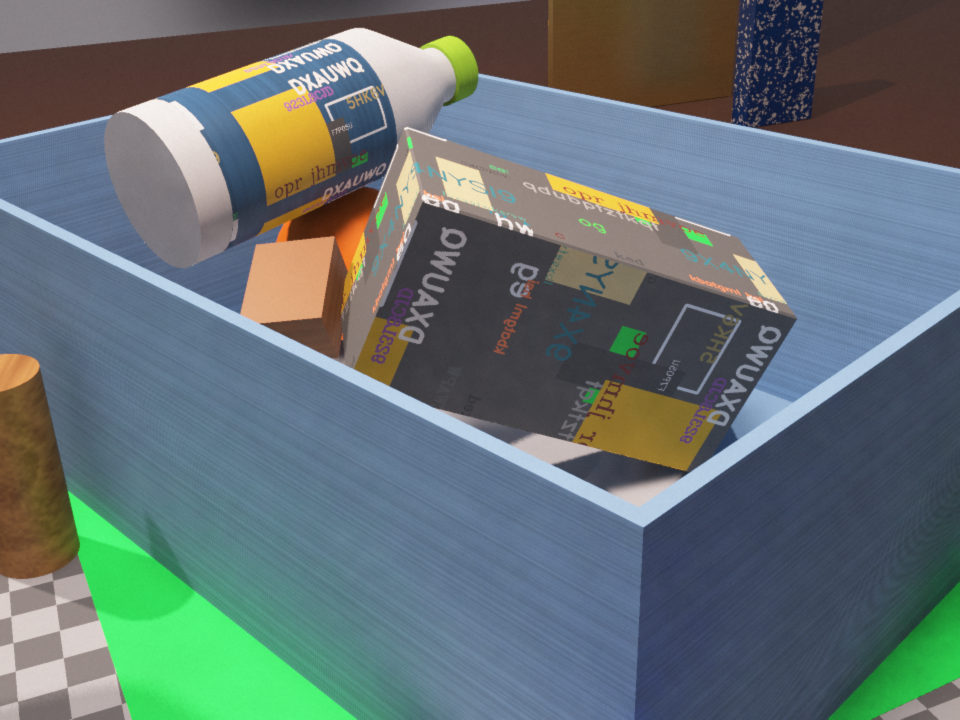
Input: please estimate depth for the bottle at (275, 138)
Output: The distance from the camera to the bottle at (275, 138) is 44.3 centimetres.
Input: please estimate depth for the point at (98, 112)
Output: The distance from the camera to the point at (98, 112) is 351.9 centimetres.
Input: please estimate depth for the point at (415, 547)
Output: The distance from the camera to the point at (415, 547) is 28.5 centimetres.
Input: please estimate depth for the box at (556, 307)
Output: The distance from the camera to the box at (556, 307) is 37.4 centimetres.
